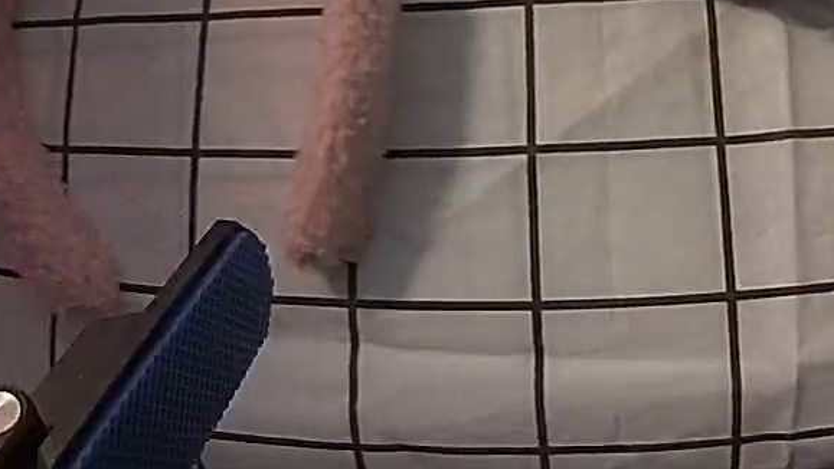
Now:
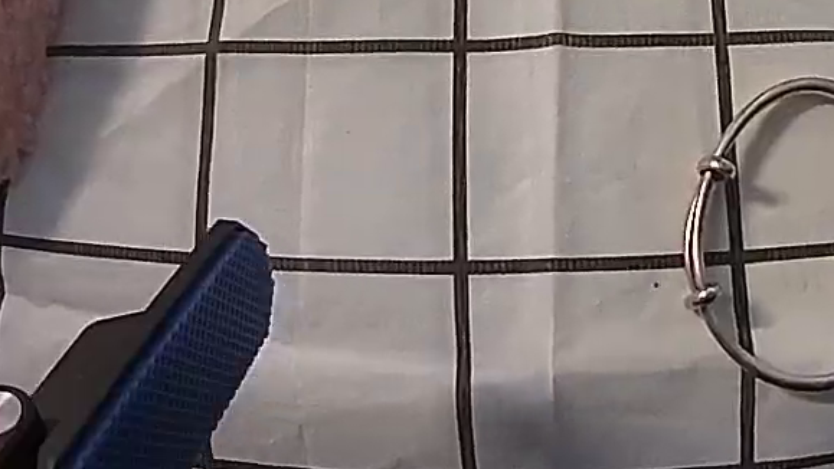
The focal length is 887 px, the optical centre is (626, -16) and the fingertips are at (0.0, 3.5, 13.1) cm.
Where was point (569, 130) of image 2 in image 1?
[801, 197]
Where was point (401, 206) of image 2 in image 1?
[686, 256]
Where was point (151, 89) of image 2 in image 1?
[482, 182]
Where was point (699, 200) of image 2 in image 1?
out of view
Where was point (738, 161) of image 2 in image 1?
out of view
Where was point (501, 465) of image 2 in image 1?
[757, 428]
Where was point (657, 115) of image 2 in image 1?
out of view
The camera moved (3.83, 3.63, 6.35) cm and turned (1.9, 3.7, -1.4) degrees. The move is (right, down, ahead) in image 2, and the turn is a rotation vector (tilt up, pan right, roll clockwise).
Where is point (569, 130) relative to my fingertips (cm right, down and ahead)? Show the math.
In image 1: (801, 197)
Lens distortion: small
With the camera's turn undone = (801, 197) rotated by (-1.9, -3.7, 1.4) degrees = (738, 230)
Parallax in x = 738 - 569 = 169 px
Pixels from centre = 738 - 626 = 112 px
Depth = (focal length × move right - pixels from centre × move ahead) / parallax = (887 × 3.83 - 112 × 6.35) / 169 = (3397.21 - 711.2) / 169 = 2686.01 / 169 = 15.9 cm
Right of the camera = (x - centre x) × depth / focal length = (569 - 626) × 15.9 / 887 = -1.0 cm
Down from the camera = (y - centre y) × depth / focal length = (130 - (-16)) × 15.9 / 887 = 2.6 cm
Offset = (right, down, depth) - fingertips = (-1.0, 2.6, 15.9) - (0.0, 3.5, 13.1) = (-1.0, -0.9, 2.8) cm
If I closed now, would that point be between the fingertips? no
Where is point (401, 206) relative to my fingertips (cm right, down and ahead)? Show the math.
In image 1: (686, 256)
Lens distortion: small
With the camera's turn undone = (686, 256) rotated by (-1.9, -3.7, 1.4) degrees = (622, 289)
Parallax in x = 622 - 401 = 221 px
Pixels from centre = 622 - 626 = -4 px
Depth = (focal length × move right - pixels from centre × move ahead) / parallax = (887 × 3.83 - (-4) × 6.35) / 221 = (3397.21 - (-25.4)) / 221 = 3422.61 / 221 = 15.5 cm
Right of the camera ≈ -4.1 cm
Down from the camera ≈ 4.1 cm
Offset = (right, down, depth) - fingertips = (-4.1, 4.1, 15.5) - (0.0, 3.5, 13.1) = (-4.1, 0.6, 2.4) cm
If I closed now, would that point be between the fingertips? no
